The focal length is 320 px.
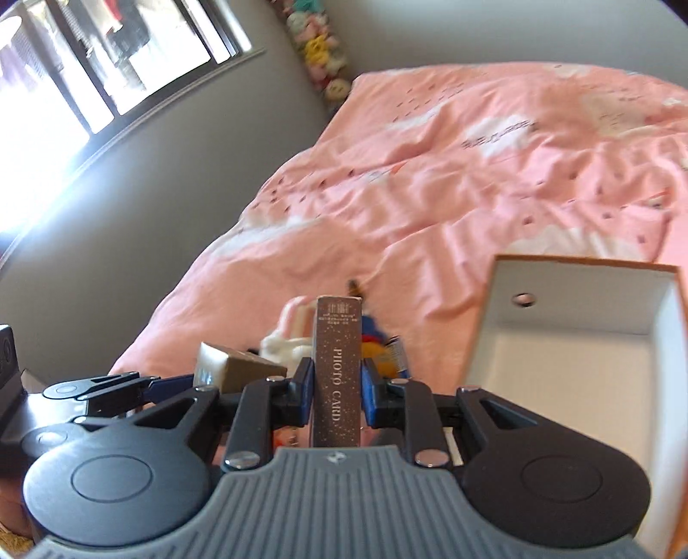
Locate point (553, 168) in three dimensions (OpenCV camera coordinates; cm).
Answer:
(36.5, -20.6, 42.9)

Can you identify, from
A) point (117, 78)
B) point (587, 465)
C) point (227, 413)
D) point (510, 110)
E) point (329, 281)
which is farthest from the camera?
point (117, 78)

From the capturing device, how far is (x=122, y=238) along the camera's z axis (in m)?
1.138

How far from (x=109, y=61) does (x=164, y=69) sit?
0.315 metres

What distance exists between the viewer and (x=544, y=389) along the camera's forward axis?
0.285 m

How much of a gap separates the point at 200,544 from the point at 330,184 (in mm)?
657

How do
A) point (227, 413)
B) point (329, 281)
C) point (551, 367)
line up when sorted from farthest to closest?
point (329, 281)
point (551, 367)
point (227, 413)

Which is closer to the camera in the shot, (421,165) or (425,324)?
(425,324)

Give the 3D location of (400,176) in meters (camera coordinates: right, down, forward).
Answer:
(0.115, -0.209, 0.562)

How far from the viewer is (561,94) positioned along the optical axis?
48.2 cm

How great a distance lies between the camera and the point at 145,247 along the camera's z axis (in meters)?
1.232

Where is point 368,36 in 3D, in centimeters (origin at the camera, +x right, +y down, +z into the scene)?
(18.6, -152.9, 149.7)

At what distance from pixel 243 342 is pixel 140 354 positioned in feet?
0.443

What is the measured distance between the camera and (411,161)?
0.600 metres

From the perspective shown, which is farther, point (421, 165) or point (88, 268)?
point (88, 268)

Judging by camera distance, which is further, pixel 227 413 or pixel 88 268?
pixel 88 268

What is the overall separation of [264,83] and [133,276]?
124.8cm

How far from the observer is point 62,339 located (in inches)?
37.73

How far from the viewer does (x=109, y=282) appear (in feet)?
3.656

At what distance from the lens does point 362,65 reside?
1688 mm

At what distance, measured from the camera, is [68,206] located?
0.915 meters

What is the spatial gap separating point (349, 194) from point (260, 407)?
498 mm

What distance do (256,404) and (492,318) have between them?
11.85 inches
